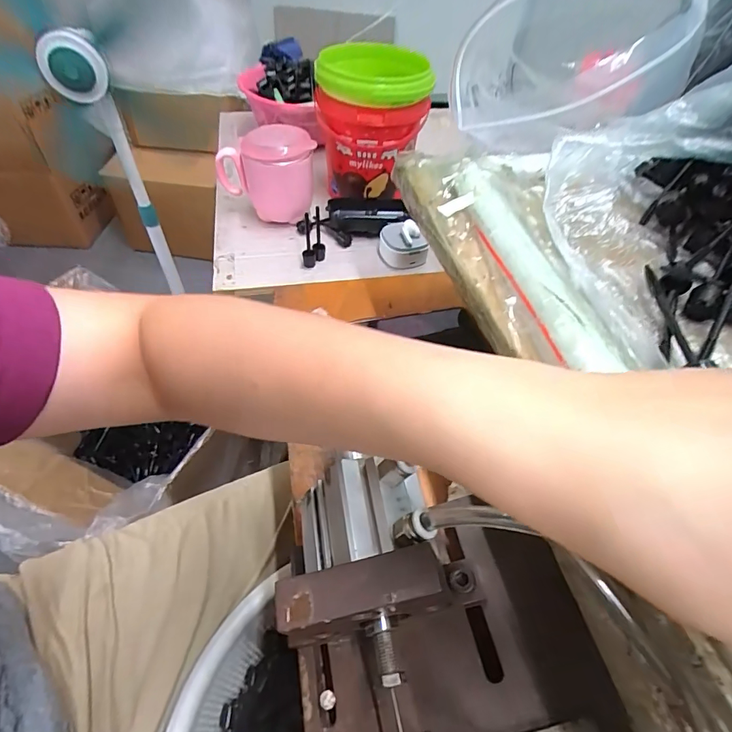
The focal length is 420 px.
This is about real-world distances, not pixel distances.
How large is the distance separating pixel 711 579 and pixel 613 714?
15.5cm

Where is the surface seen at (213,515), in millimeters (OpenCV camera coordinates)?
(-156, 153, 425)

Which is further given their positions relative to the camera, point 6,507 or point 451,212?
point 6,507

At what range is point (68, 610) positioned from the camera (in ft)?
1.141

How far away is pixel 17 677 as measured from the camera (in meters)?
0.286

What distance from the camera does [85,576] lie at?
1.201 ft

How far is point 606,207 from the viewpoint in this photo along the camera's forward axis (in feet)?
0.802

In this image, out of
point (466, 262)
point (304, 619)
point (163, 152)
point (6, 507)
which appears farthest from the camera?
point (163, 152)

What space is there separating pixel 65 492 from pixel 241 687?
0.412m

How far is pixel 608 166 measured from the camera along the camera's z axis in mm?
249

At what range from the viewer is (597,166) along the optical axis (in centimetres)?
25.3

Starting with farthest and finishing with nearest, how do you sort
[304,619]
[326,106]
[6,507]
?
1. [6,507]
2. [326,106]
3. [304,619]

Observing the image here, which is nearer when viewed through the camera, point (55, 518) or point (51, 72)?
point (55, 518)

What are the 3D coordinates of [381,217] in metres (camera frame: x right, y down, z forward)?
(0.020, -0.190, 0.532)

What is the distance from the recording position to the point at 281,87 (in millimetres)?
623

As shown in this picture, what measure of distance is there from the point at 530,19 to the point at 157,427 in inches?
37.04

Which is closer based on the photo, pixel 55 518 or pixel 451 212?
pixel 451 212

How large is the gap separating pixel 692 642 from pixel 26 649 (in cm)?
40.7

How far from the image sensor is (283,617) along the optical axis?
0.174m

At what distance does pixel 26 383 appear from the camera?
173 mm

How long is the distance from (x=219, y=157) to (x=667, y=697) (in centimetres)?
57.7

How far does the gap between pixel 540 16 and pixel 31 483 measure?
2.852ft

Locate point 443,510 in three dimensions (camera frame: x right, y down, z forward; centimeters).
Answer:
(3.5, 6.5, 18.8)
